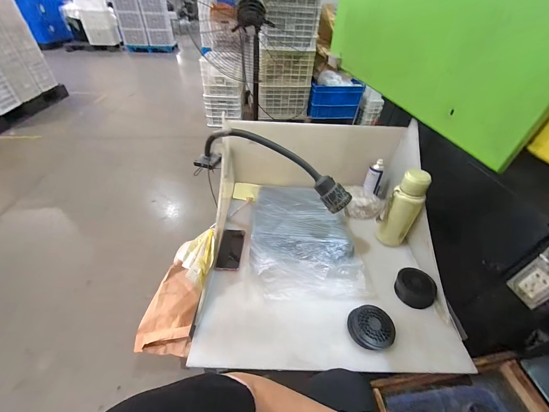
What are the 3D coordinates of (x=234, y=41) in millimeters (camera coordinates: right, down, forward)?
(-391, -1606, 2265)

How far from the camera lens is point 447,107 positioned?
644 mm

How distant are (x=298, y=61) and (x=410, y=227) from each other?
191.8 cm

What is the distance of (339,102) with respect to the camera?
228.9 cm

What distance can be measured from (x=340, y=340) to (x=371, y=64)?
1.065 metres

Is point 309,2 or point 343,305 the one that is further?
point 309,2

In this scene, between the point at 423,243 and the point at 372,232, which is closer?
the point at 423,243

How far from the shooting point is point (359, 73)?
111.1 cm

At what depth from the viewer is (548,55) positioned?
16.63 inches

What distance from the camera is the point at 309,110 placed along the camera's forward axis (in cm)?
234.3

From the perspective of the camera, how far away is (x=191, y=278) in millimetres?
591

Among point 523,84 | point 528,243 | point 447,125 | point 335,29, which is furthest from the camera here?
point 335,29

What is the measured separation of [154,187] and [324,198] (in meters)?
1.557

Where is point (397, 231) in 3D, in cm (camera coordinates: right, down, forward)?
(39.9, 8.5, 75.5)

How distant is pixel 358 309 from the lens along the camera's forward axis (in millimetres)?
603

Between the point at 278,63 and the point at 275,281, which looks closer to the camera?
the point at 275,281

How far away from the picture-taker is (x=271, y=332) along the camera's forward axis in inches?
23.76

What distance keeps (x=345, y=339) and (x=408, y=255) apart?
37.1cm

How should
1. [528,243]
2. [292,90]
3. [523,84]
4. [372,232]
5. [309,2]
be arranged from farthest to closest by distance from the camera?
[292,90] > [309,2] > [372,232] > [528,243] > [523,84]

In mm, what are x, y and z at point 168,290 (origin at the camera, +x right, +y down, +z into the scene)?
(-387, 306, 844)

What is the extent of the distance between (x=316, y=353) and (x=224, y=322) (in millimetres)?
242

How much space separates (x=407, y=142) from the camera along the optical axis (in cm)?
83.9

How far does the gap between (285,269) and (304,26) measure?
2105mm
